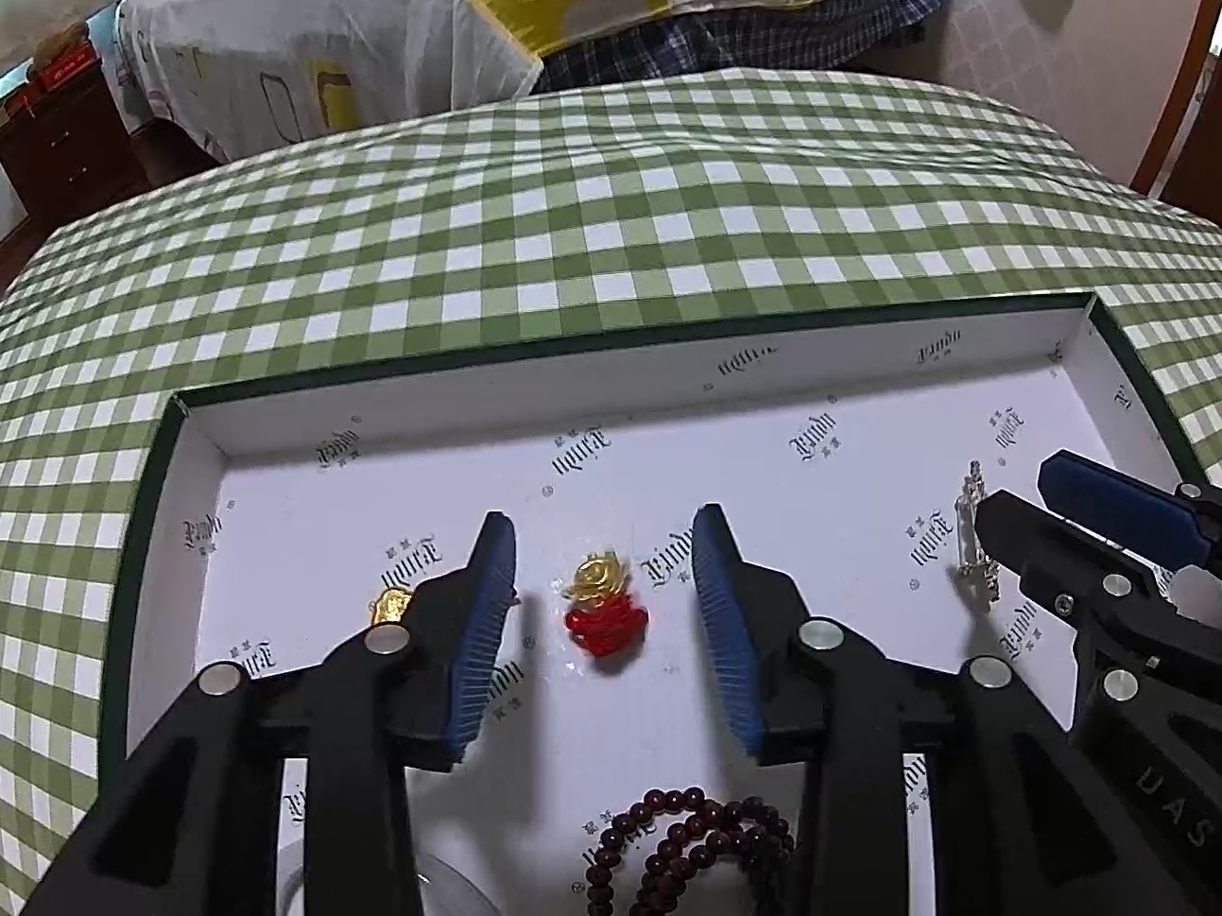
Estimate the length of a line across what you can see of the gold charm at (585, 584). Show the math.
Real size: about 1.6 cm
Edges: (565, 596), (622, 565)
Apparent size = sqrt((622 - 565)^2 + (596 - 565)^2) = 65 px
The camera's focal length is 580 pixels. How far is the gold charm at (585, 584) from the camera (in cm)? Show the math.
Depth = focal length * real size / apparent size = 580 * 1.6 / 65 = 14.3 cm
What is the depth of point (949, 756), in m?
0.053
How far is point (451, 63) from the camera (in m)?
0.370
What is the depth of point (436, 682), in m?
0.067
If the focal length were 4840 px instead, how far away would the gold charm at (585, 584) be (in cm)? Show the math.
Depth = focal length * real size / apparent size = 4840 * 1.6 / 65 = 119.1 cm
